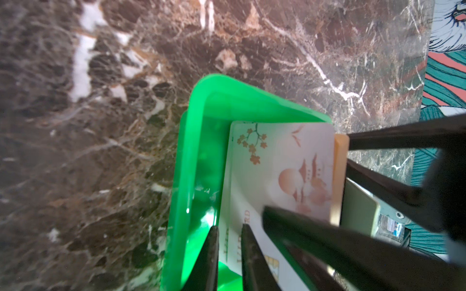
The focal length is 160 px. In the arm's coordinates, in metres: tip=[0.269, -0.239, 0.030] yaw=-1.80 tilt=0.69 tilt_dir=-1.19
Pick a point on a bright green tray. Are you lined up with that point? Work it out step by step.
Bright green tray: at (203, 172)
Where the gripper would land if lowered vertically: (212, 220)
Gap right in the image ≈ -0.006 m
Gap up in the image ≈ 0.033 m
Image right, in the arm's axes = (cos(yaw), sin(yaw)) = (cos(-1.80), sin(-1.80)) = (-0.227, -0.974)
Image up, in the arm's axes = (-sin(yaw), cos(yaw)) = (0.974, -0.227)
Move = gap right × image right + gap up × image up = -0.006 × (-0.227, -0.974) + 0.033 × (0.974, -0.227) = (0.034, -0.002) m
Target = tip + move = (0.269, -0.239) + (0.034, -0.002) = (0.303, -0.241) m
Distance to move = √(0.034² + (-0.002)²) = 0.034 m
Lined up (within 0.02 m)? 0.034 ≥ 0.02, so no
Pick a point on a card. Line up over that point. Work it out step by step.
Card: at (282, 155)
Where the gripper would land if lowered vertically: (212, 220)
Gap right in the image ≈ 0.024 m
Gap up in the image ≈ 0.045 m
Image right, in the arm's axes = (cos(yaw), sin(yaw)) = (cos(-1.80), sin(-1.80)) = (-0.227, -0.974)
Image up, in the arm's axes = (-sin(yaw), cos(yaw)) = (0.974, -0.227)
Move = gap right × image right + gap up × image up = 0.024 × (-0.227, -0.974) + 0.045 × (0.974, -0.227) = (0.038, -0.034) m
Target = tip + move = (0.269, -0.239) + (0.038, -0.034) = (0.307, -0.273) m
Distance to move = √(0.038² + (-0.034)²) = 0.051 m
Lined up before the move (within 0.02 m)? 0.051 ≥ 0.02, so no
